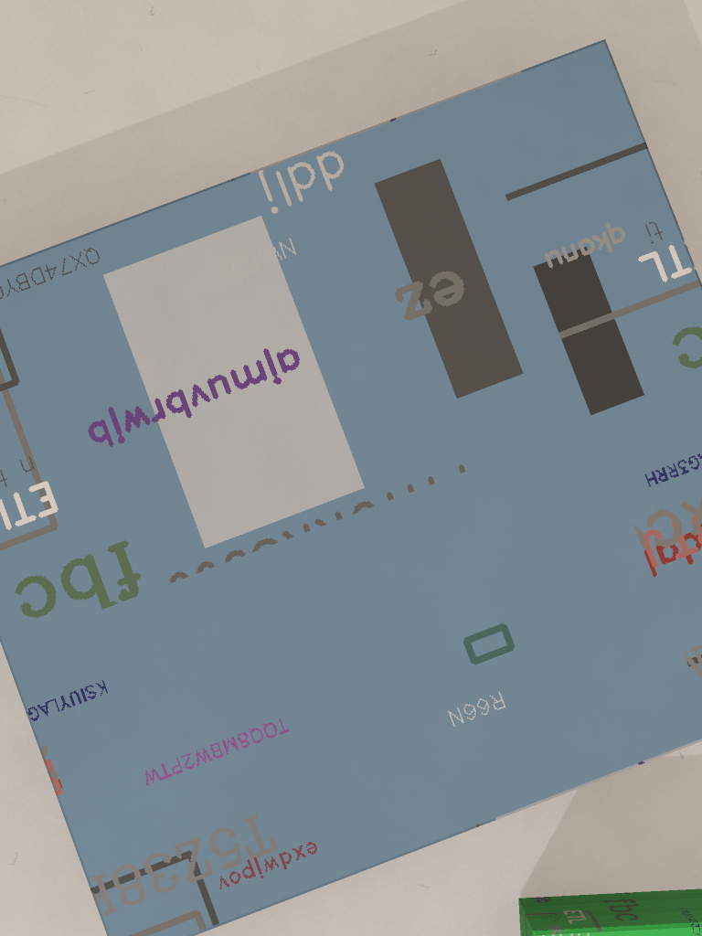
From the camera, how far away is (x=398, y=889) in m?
0.33

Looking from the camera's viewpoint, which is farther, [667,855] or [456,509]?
[667,855]

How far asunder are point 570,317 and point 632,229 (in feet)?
0.09

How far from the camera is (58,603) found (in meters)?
0.30

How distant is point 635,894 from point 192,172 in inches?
8.85

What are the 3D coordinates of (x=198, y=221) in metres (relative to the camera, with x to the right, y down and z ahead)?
(-0.038, -0.061, 0.308)

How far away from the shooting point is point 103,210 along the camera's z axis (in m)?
0.33

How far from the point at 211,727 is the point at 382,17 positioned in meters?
0.19

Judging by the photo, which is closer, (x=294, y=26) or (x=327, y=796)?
(x=327, y=796)

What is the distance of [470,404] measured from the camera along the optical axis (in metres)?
0.31

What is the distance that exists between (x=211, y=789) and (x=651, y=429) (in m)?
0.14

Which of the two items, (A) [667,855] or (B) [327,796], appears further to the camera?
(A) [667,855]

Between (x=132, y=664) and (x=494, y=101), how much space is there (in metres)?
0.17

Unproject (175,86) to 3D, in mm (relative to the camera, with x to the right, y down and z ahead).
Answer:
(-48, -104, 336)

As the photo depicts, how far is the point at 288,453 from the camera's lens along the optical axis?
1.003ft

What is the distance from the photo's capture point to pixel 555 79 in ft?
1.02

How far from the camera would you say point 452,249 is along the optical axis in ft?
1.01

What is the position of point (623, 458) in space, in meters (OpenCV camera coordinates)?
(0.067, -0.002, 0.306)

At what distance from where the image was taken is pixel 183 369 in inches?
12.08

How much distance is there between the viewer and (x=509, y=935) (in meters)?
0.33

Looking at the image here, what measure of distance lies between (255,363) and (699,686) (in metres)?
0.14
